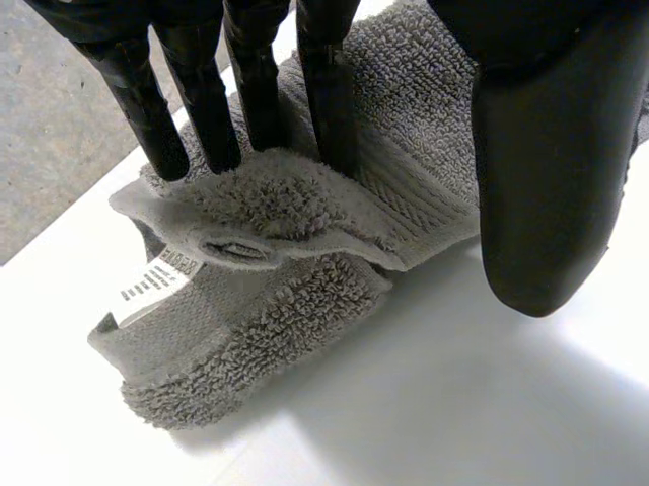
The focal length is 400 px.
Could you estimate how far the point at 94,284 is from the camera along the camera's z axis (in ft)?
1.049

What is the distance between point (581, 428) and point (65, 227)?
539 millimetres

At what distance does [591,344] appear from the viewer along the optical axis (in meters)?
0.150

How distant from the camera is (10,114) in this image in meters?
0.488

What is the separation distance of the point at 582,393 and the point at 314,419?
3.99 inches

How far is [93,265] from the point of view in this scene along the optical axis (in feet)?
1.140

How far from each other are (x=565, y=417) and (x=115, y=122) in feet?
1.987

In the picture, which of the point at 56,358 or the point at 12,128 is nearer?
the point at 56,358

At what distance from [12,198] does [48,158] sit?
2.72 inches

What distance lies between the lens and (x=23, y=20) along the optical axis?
1.535 feet

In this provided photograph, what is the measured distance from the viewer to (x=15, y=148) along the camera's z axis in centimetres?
50.1

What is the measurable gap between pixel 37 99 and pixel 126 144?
11.1 cm

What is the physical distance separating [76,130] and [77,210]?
11.3cm

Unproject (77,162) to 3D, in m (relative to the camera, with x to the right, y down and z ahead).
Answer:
(-0.340, -0.115, 0.541)

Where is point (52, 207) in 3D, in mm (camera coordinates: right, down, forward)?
(-375, -54, 542)

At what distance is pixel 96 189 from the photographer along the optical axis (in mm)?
526

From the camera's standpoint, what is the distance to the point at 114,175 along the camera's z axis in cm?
53.2

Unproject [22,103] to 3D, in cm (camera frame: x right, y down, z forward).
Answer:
(-37.7, -17.8, 49.1)

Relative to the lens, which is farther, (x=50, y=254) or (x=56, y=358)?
(x=50, y=254)

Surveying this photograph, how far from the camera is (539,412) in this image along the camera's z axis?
14.1cm
